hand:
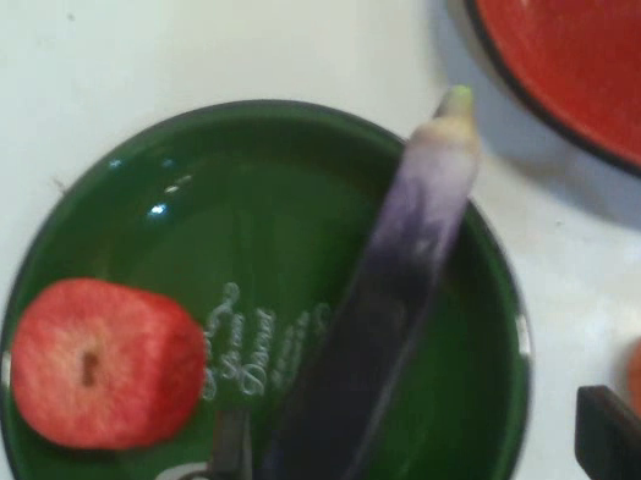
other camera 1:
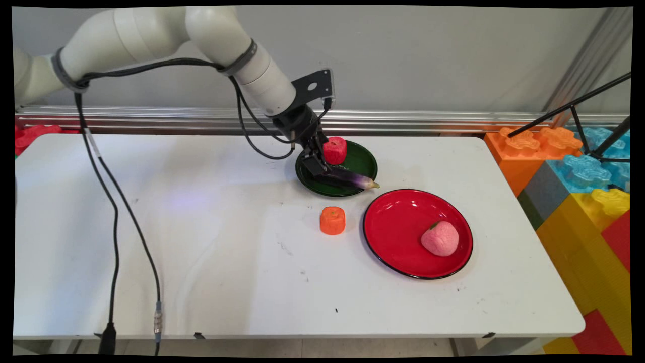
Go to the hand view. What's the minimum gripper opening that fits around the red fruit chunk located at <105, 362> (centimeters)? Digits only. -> 7.7
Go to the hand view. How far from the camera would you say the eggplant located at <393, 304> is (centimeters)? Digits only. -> 26.8
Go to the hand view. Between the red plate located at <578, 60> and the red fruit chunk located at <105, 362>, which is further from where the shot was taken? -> red plate
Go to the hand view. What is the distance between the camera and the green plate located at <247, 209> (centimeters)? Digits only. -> 33.7
